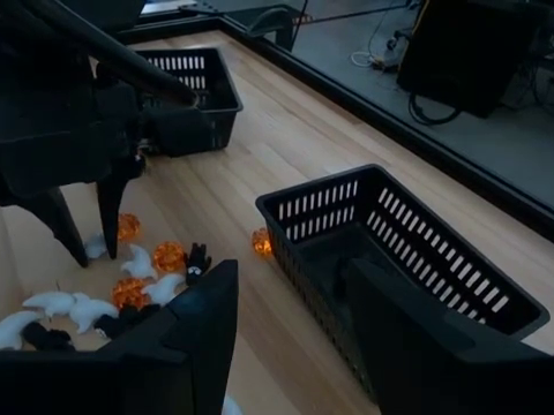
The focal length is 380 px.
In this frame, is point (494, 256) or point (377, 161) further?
point (377, 161)

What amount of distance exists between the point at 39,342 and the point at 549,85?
10.512ft

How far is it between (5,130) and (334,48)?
3.081 meters

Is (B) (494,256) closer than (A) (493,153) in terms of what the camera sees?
Yes

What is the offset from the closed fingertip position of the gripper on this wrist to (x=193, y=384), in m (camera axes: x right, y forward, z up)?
(-0.019, -0.049, -0.010)

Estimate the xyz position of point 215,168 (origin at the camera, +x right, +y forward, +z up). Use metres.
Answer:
(-0.062, 0.371, 0.038)

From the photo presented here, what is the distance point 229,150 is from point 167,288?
0.607ft

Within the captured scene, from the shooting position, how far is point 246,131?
1.398 feet

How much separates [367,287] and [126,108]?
0.166 meters

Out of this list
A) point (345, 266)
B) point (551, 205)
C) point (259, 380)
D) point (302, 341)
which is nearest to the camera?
point (259, 380)

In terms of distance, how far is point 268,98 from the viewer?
48.8 cm

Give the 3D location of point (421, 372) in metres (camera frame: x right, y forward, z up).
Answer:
(0.026, 0.069, -0.030)

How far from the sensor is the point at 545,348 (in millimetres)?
261

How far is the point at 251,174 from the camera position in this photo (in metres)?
0.371

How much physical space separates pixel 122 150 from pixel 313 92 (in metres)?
0.362

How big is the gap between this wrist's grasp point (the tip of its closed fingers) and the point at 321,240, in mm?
207

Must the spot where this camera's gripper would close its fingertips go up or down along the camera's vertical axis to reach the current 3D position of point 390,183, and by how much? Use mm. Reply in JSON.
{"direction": "up", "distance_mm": 37}

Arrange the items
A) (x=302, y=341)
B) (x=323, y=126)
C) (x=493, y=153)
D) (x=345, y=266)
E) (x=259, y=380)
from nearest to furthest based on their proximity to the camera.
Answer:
(x=259, y=380) → (x=302, y=341) → (x=345, y=266) → (x=323, y=126) → (x=493, y=153)

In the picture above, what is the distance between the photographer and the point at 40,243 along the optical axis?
282 millimetres

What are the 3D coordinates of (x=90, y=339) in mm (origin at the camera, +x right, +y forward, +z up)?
(-118, 231, -84)

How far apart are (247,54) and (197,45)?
0.086 meters

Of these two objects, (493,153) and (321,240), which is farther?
(493,153)

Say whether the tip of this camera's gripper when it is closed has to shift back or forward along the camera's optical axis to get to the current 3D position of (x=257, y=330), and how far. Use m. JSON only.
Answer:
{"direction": "forward", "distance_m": 0.139}

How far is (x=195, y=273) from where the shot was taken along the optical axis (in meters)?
0.266

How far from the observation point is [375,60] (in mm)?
2810

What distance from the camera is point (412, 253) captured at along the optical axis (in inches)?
11.45

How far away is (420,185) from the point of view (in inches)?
15.11
